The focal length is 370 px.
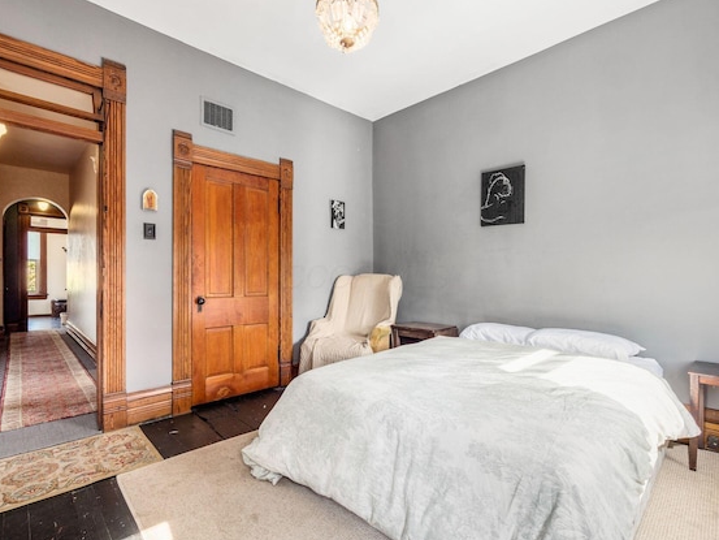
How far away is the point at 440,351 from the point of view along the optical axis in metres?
2.54

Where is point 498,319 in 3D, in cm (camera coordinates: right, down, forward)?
(136, 48, 362)

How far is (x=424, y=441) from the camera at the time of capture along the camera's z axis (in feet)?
4.94

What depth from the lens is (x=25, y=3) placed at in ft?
8.33

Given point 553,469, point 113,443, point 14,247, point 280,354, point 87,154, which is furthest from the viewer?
point 14,247

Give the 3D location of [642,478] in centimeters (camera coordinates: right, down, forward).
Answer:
(101, 74, 130)

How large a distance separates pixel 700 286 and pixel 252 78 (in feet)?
13.5

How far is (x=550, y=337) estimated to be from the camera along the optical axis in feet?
9.31

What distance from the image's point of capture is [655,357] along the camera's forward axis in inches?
107

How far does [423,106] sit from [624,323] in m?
3.03

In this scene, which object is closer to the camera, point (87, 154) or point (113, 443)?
point (113, 443)

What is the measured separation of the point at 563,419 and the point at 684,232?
2.13 m

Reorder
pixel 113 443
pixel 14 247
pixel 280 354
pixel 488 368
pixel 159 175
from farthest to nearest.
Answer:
1. pixel 14 247
2. pixel 280 354
3. pixel 159 175
4. pixel 113 443
5. pixel 488 368

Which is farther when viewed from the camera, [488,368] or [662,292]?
[662,292]

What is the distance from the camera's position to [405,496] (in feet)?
5.00

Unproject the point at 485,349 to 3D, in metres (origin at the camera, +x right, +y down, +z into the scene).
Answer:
(0.89, 0.56, 2.62)

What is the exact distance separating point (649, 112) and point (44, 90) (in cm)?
444

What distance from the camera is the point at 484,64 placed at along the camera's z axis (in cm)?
361

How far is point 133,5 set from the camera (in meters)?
2.84

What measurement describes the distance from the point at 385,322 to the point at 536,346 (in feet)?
4.96

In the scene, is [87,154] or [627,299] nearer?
[627,299]

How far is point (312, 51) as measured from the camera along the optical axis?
3.41 meters

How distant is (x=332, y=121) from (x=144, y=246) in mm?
2529
